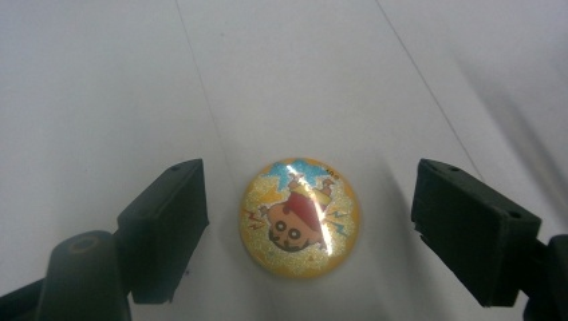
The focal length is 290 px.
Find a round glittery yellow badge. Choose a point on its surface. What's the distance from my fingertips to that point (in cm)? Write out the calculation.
Where the fingertips would meet: pixel (306, 176), depth ≈ 11.2 cm
Round glittery yellow badge: pixel (299, 224), depth ≈ 10.4 cm
Forward = object depth - fingertip depth = 10.4 - 11.2 = -0.8 cm
Right of the fingertips ≈ -0.3 cm
Down from the fingertips ≈ 1.6 cm
Total distance = sqrt(forward^2 + right^2 + down^2) = sqrt((-0.8)^2 + (-0.3)^2 + 1.6^2) = 1.8 cm
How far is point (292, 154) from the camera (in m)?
0.12
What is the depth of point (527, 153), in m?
0.12
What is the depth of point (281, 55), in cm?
13.3
